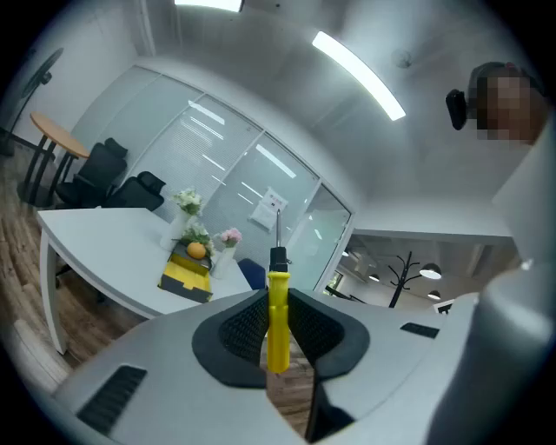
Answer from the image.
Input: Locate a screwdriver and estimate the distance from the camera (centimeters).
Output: (277, 322), 10 cm
